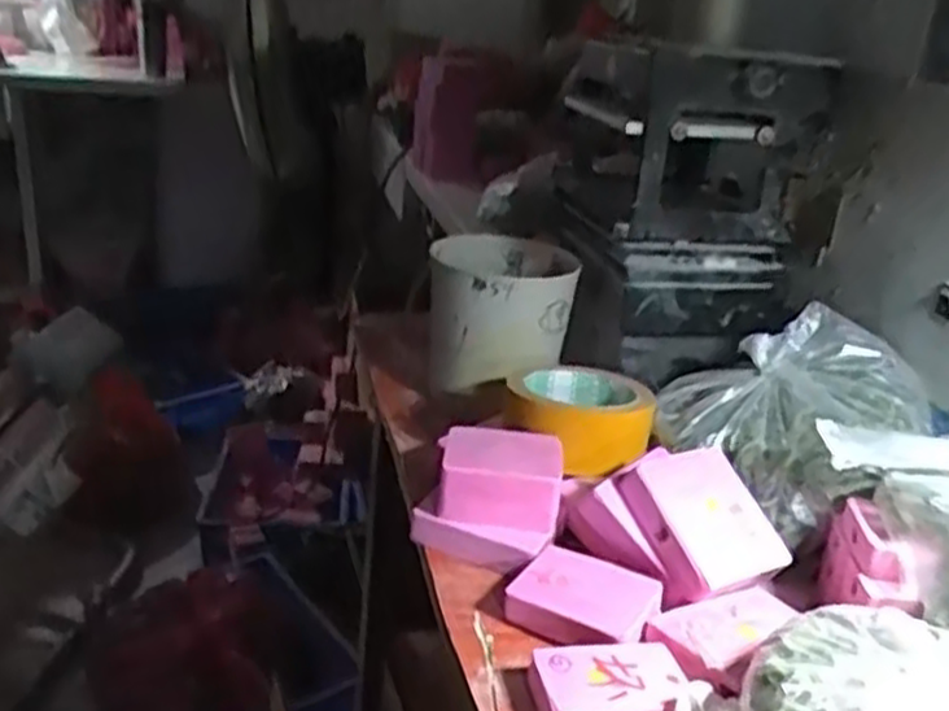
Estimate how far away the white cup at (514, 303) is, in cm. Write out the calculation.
Edge pixels: (467, 234), (467, 392)
Actual size ≈ 12.5 cm
Apparent size = 392 - 234 = 158 px
Focal length ≈ 930 px
Depth = focal length * actual size / apparent size = 930 * 12.5 / 158 = 73.6 cm
